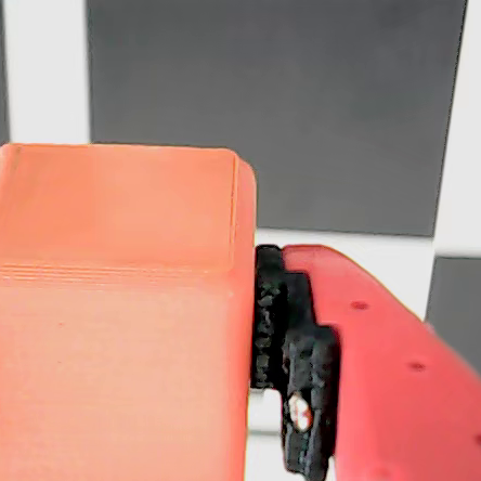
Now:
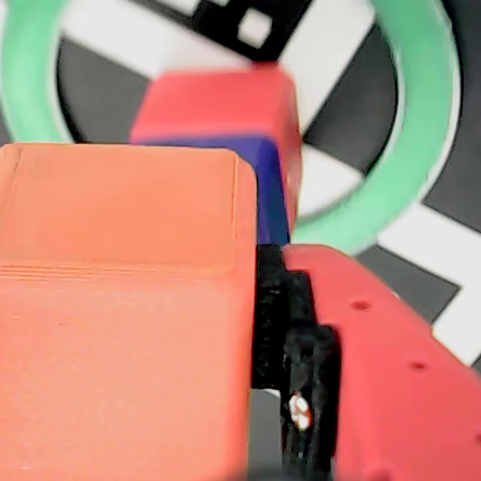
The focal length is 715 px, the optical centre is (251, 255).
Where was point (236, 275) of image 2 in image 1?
moved
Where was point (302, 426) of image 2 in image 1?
moved
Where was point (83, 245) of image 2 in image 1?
moved
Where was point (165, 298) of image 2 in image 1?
moved
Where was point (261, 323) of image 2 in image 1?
moved
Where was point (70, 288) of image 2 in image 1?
moved
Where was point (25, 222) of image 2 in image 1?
moved
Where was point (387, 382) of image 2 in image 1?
moved
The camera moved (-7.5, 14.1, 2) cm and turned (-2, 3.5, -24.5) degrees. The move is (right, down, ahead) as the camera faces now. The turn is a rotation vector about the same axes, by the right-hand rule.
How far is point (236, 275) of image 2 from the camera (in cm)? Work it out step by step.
In image 1: it moved, so can't triangulate
Depth ≈ 10.3 cm
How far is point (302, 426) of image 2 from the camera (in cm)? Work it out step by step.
In image 1: it moved, so can't triangulate
Depth ≈ 9.6 cm
